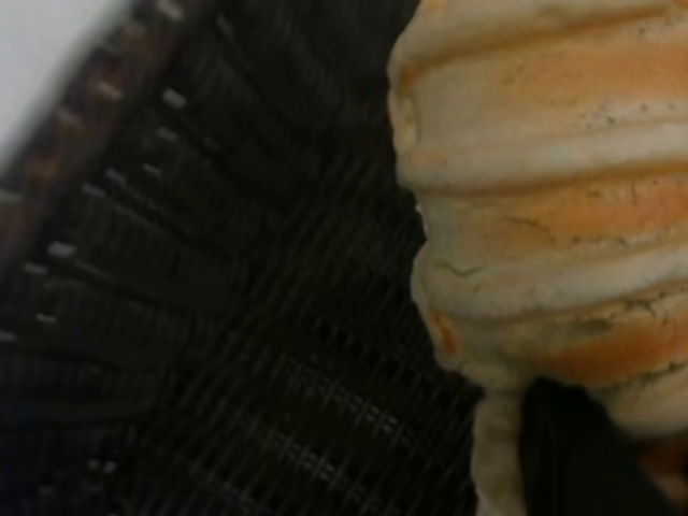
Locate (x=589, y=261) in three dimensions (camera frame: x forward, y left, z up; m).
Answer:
(0.097, -0.035, 0.001)

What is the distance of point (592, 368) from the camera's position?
99 millimetres

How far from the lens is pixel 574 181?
3.77 inches

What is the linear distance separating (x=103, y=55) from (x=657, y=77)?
0.206 m

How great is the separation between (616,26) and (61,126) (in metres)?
0.205

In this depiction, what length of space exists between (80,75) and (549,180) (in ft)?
0.673

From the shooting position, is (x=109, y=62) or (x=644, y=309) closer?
(x=644, y=309)

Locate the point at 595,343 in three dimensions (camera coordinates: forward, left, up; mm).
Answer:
(98, -36, -11)

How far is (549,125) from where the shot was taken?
97mm

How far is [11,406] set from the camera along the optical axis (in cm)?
23.1

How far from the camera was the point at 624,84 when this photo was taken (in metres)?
0.098

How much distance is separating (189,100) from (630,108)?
18.1cm

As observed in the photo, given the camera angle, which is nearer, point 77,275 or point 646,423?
point 646,423

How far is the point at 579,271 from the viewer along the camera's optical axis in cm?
9.7

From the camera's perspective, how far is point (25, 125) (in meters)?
0.243

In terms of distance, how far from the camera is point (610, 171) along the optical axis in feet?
0.314

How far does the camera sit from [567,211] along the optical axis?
0.317 ft

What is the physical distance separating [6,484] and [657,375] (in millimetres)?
222

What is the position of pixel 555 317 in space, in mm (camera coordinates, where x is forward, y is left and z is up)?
(97, -30, -8)

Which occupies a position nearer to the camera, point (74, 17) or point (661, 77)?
point (661, 77)
